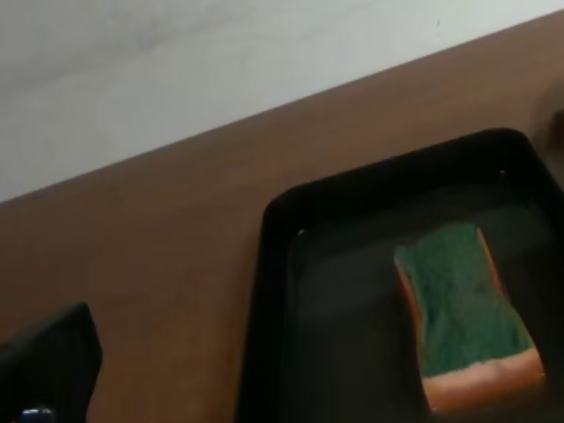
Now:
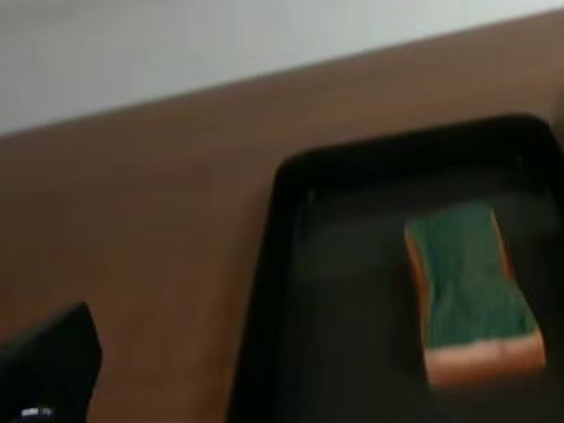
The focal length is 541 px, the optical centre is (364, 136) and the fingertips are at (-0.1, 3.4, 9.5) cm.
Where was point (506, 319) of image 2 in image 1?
[500, 337]
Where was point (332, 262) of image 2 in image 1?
[327, 299]
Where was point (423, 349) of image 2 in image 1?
[421, 378]
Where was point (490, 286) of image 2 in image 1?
[481, 305]
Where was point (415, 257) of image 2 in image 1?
[407, 285]
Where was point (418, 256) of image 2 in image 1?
[410, 283]
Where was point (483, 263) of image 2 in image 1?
[472, 282]
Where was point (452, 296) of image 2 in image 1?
[444, 320]
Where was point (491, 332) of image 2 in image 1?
[486, 353]
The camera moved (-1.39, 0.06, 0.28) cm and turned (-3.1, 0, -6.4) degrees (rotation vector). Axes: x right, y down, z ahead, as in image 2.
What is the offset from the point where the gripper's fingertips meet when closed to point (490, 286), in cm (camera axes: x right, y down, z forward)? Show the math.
Same point in image 1: (481, 305)
Lens distortion: small
Without the rotation = (481, 305) rotated by (3.1, 0, 6.4) degrees = (462, 285)
Parallax in x = 462 - 490 = -28 px
Pixels from centre = 462 - 364 = 98 px
Depth = (focal length * move right - pixels from centre * move ahead) / parallax = (541 * (-1.39) - 98 * 0.28) / (-28) = (-751.99 - 27.44) / (-28) = -779.43 / (-28) = 27.8 cm
Right of the camera = (x - centre x) * depth / focal length = (490 - 364) * 27.8 / 541 = 6.5 cm
Down from the camera = (y - centre y) * depth / focal length = (286 - 136) * 27.8 / 541 = 7.7 cm
Offset = (right, down, depth) - fingertips = (6.5, 7.7, 27.8) - (-0.1, 3.4, 9.5) = (6.6, 4.3, 18.3) cm
Between the fingers? no
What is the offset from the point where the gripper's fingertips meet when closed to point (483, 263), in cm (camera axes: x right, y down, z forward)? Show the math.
Same point in image 1: (472, 282)
Lens distortion: small
Without the rotation = (472, 282) rotated by (3.1, 0, 6.4) degrees = (455, 262)
Parallax in x = 455 - 483 = -28 px
Pixels from centre = 455 - 364 = 91 px
Depth = (focal length * move right - pixels from centre * move ahead) / parallax = (541 * (-1.39) - 91 * 0.28) / (-28) = (-751.99 - 25.48) / (-28) = -777.47 / (-28) = 27.8 cm
Right of the camera = (x - centre x) * depth / focal length = (483 - 364) * 27.8 / 541 = 6.1 cm
Down from the camera = (y - centre y) * depth / focal length = (263 - 136) * 27.8 / 541 = 6.5 cm
Offset = (right, down, depth) - fingertips = (6.1, 6.5, 27.8) - (-0.1, 3.4, 9.5) = (6.2, 3.1, 18.3) cm
Between the fingers? no
